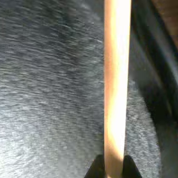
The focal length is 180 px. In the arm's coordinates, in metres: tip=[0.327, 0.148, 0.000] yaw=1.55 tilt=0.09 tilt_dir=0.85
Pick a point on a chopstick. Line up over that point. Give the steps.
Chopstick: at (116, 82)
Spot straight below the gripper: (109, 164)
Offset right in the image: about 0.001 m
Offset up in the image: about 0.051 m
Image right, in the arm's axes = (cos(yaw), sin(yaw)) = (cos(1.55), sin(1.55)) = (0.021, 1.000)
Image up, in the arm's axes = (-sin(yaw), cos(yaw)) = (-1.000, 0.021)
Move = offset right * image right + offset up * image up = 0.001 * (0.021, 1.000) + 0.051 * (-1.000, 0.021) = (-0.051, 0.002) m
Target = tip + move = (0.327, 0.148) + (-0.051, 0.002) = (0.276, 0.150) m
Distance to move = sqrt((-0.051)^2 + 0.002^2) = 0.051 m
Lined up to begin with (within 0.02 m)? 0.051 >= 0.02, so no
